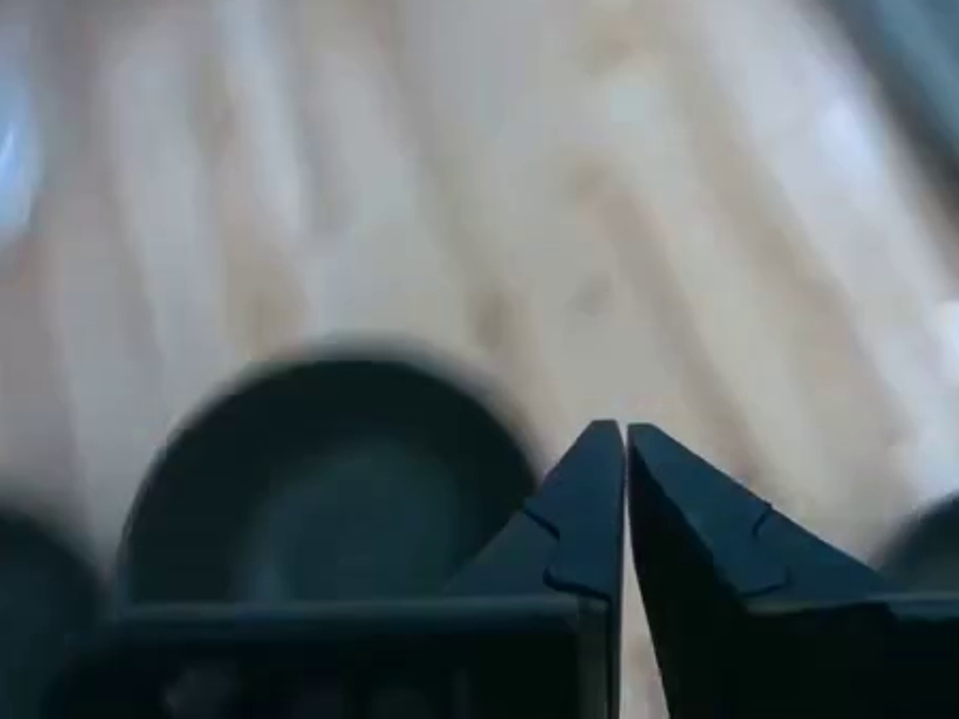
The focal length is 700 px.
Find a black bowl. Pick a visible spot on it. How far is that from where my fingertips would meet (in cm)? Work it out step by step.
Where the fingertips would meet: pixel (640, 449), depth ≈ 10.9 cm
Black bowl: pixel (332, 487), depth ≈ 30.9 cm
Ahead = object depth - fingertip depth = 30.9 - 10.9 = 20.0 cm
Right of the fingertips ≈ -11.8 cm
Down from the fingertips ≈ 5.1 cm
Total distance = √(ahead² + right² + down²) = √(20.0² + (-11.8)² + 5.1²) = 23.8 cm
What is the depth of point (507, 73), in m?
0.508
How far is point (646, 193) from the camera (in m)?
0.482
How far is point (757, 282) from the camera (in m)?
0.464
